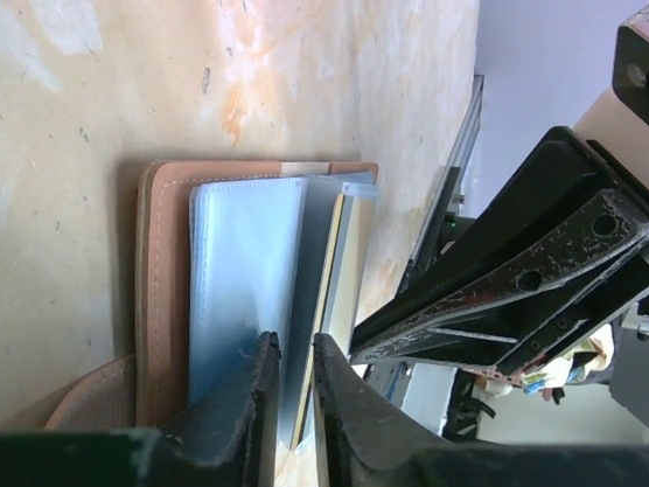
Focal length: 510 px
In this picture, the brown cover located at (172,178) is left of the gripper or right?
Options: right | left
left
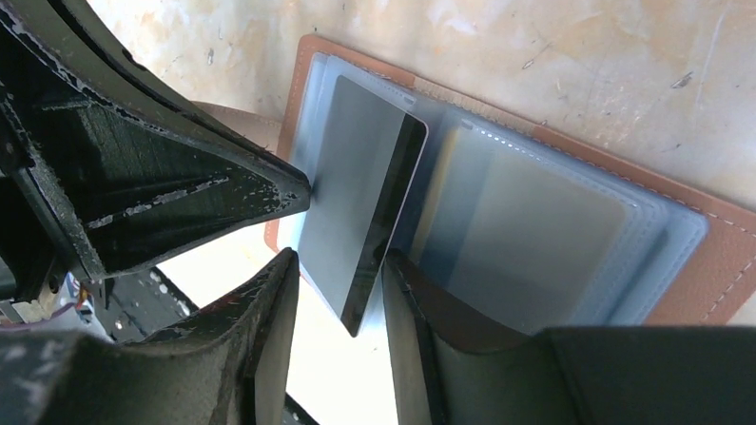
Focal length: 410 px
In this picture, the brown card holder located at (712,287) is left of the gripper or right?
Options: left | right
right
